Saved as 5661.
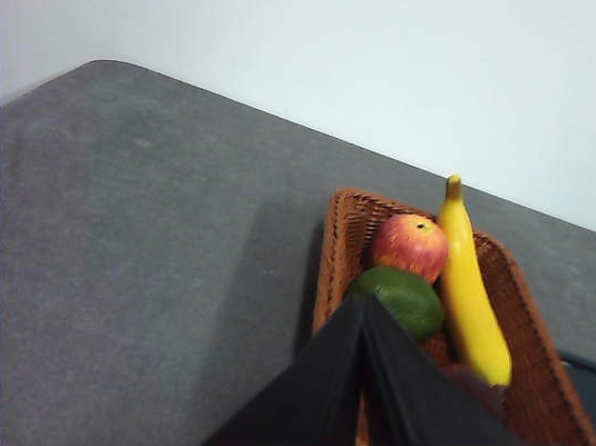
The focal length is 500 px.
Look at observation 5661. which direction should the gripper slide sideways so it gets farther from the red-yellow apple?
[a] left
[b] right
[a]
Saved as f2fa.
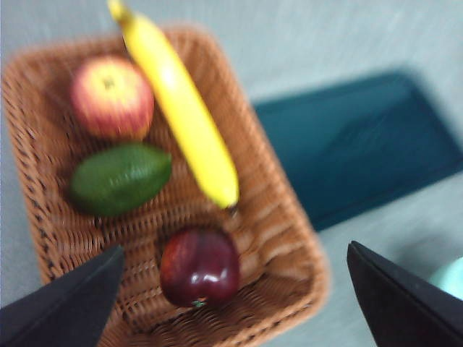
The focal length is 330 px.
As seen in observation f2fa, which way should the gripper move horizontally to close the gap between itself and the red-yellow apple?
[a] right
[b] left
[b]
